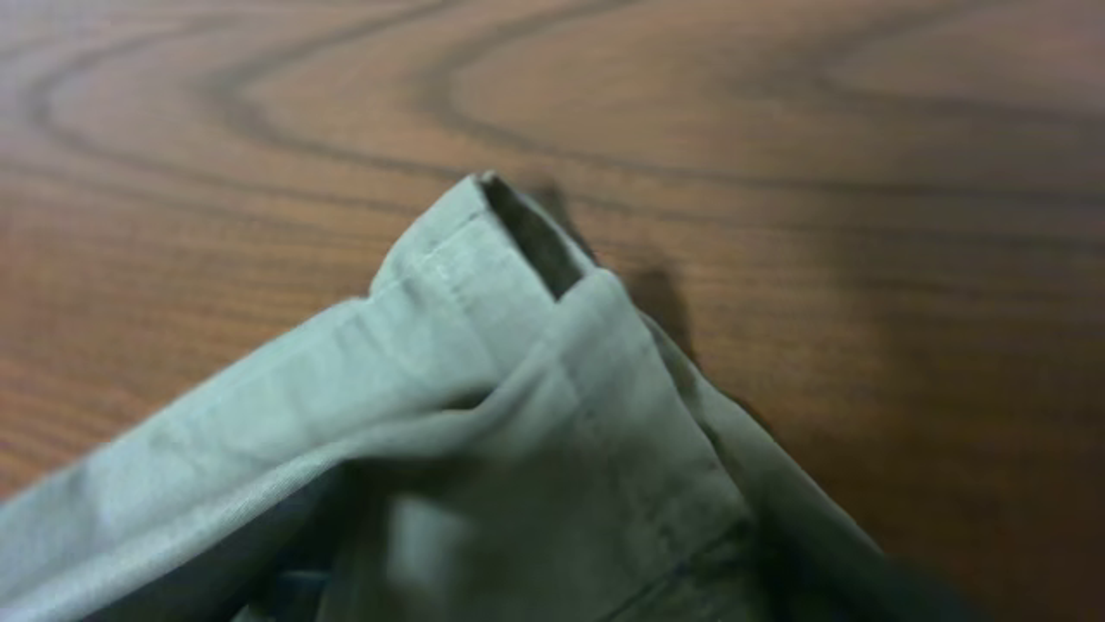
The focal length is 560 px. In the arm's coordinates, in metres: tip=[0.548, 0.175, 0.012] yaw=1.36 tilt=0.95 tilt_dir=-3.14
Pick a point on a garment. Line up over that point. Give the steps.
Garment: at (470, 456)
Going straight down, the gripper lands at: (570, 526)
Error right in the picture ≈ -0.022 m
Error up in the picture ≈ 0.015 m
Picture right, in the arm's axes = (cos(yaw), sin(yaw)) = (cos(1.36), sin(1.36)) = (0.209, 0.978)
Picture up, in the arm's axes = (-sin(yaw), cos(yaw)) = (-0.978, 0.209)
Move = error right * picture right + error up * picture up = -0.022 * (0.209, 0.978) + 0.015 * (-0.978, 0.209) = (-0.019, -0.018) m
Target = tip + move = (0.548, 0.175) + (-0.019, -0.018) = (0.529, 0.157) m
Distance to move = sqrt((-0.019)^2 + (-0.018)^2) = 0.026 m
Lined up before the move (within 0.02 m)? 0.026 >= 0.02, so no
